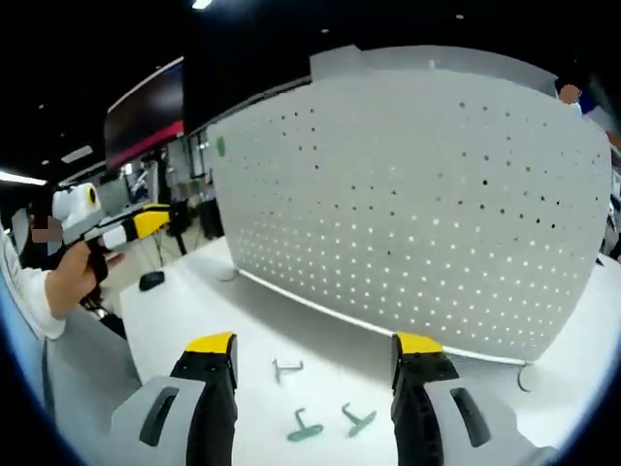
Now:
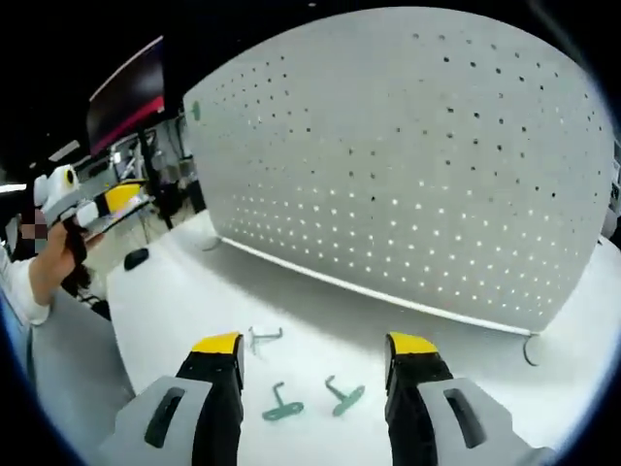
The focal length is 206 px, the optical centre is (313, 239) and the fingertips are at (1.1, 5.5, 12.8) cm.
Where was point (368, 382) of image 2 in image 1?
[380, 408]
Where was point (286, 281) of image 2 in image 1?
[305, 317]
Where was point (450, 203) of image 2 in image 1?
[460, 239]
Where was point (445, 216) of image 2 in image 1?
[454, 252]
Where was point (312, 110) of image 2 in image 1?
[334, 155]
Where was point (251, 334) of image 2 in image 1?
[275, 366]
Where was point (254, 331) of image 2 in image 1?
[278, 364]
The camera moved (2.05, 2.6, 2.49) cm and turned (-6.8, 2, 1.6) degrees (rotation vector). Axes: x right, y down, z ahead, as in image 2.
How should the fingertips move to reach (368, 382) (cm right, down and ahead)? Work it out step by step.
In image 1: (380, 408)
Lens distortion: too large to triangulate
Depth ≈ 17.9 cm
Right of the camera ≈ 6.0 cm
Down from the camera ≈ 15.7 cm
From the fingertips = (right, down, depth) − fingertips = (6.0, 15.7, 17.9) − (1.1, 5.5, 12.8) = (4.9, 10.2, 5.1) cm
If I closed now, would that point be between the fingertips? no
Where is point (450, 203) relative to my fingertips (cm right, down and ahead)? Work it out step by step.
In image 1: (460, 239)
Lens distortion: too large to triangulate
Depth ≈ 16.8 cm
Right of the camera ≈ 13.5 cm
Down from the camera ≈ -3.5 cm
From the fingertips = (right, down, depth) − fingertips = (13.5, -3.5, 16.8) − (1.1, 5.5, 12.8) = (12.4, -9.0, 4.0) cm
If I closed now, would that point be between the fingertips? no
